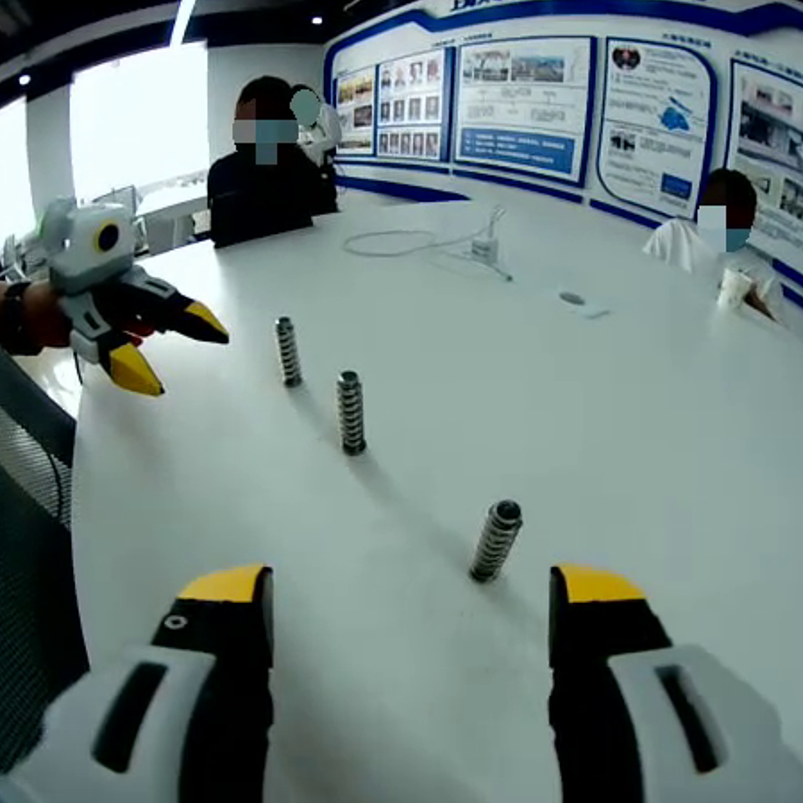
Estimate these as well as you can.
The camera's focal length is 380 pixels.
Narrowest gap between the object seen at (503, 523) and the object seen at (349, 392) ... 0.10 m
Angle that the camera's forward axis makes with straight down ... 51 degrees
